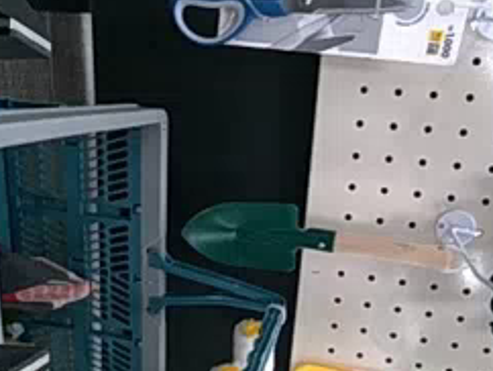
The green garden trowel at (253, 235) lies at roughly 364 millimetres from the camera.
